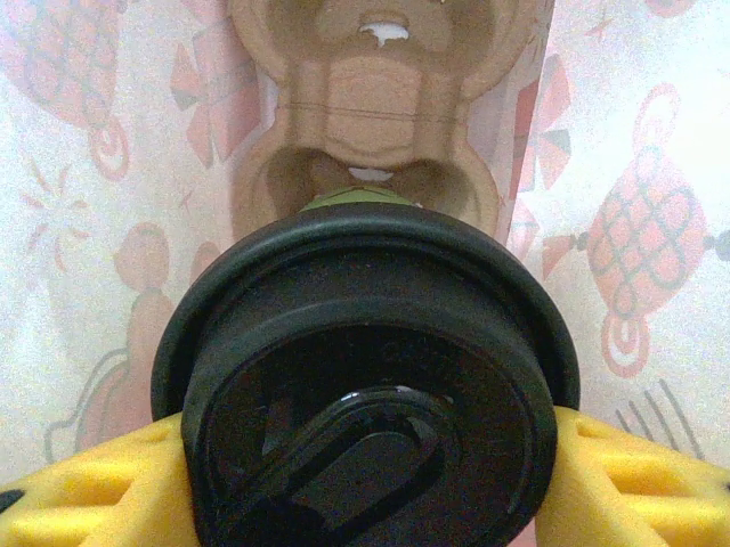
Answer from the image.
Need depth of pixel 444,82 from the camera.
(a) 16.7 cm
(b) 30.8 cm
(c) 105.0 cm
(d) 56.9 cm
Answer: (a)
Could you figure out which of pixel 291,56 and the round black plastic lid @ 365,382 is farther away?
(a) the round black plastic lid @ 365,382
(b) pixel 291,56
Answer: (b)
Give the depth of pixel 460,205 relative to the camera.
(a) 85.3 cm
(b) 40.2 cm
(c) 18.9 cm
(d) 181.1 cm
Answer: (c)
Pixel 288,488 and pixel 313,187: which is further from the camera?
(a) pixel 288,488
(b) pixel 313,187
Answer: (b)
What depth does the camera see pixel 524,356 at?
(a) 7.5 cm
(b) 13.4 cm
Answer: (a)
Where along the depth axis is pixel 556,291, counting from the camera?
(a) 25.9 cm
(b) 48.9 cm
(c) 13.7 cm
Answer: (c)
how far is the round black plastic lid @ 365,382 from pixel 524,356 in real life
(a) 5.7 cm
(b) 2.7 cm
(c) 1.3 cm
(d) 0.6 cm
Answer: (b)
